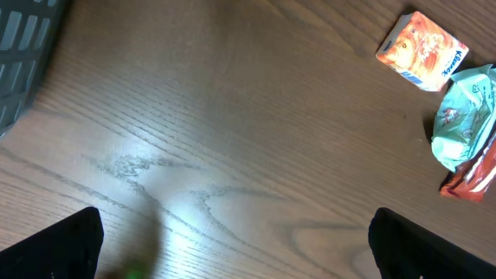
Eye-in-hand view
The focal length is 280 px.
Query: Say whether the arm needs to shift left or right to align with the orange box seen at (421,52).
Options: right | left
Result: right
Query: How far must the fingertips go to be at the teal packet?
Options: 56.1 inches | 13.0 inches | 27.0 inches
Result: 13.0 inches
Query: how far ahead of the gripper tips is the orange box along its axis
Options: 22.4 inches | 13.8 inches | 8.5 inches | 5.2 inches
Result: 8.5 inches
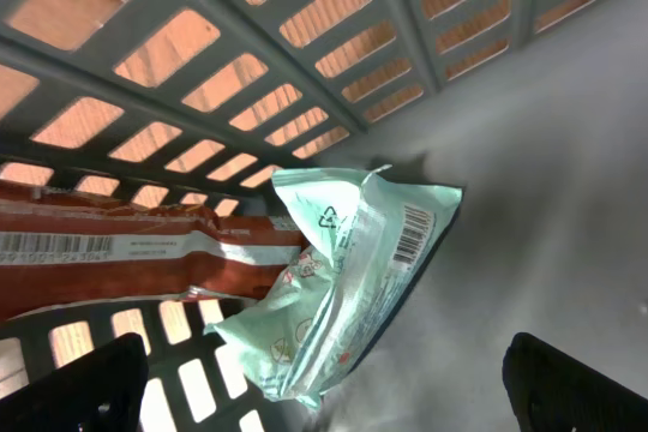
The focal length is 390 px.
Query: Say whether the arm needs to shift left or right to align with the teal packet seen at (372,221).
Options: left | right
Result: right
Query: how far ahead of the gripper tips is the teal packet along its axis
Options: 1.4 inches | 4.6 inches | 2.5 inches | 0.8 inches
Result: 2.5 inches
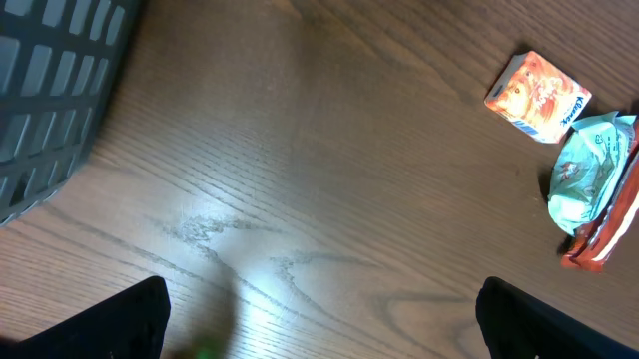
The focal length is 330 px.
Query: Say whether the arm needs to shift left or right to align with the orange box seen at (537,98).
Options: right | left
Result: right
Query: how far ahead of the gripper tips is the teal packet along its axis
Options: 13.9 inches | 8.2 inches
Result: 8.2 inches
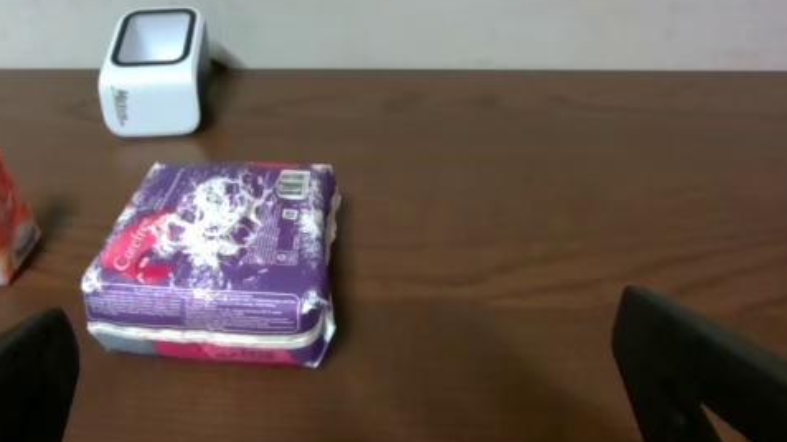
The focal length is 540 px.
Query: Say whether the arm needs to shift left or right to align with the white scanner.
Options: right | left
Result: left
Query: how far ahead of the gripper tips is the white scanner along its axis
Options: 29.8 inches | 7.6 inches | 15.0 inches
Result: 15.0 inches
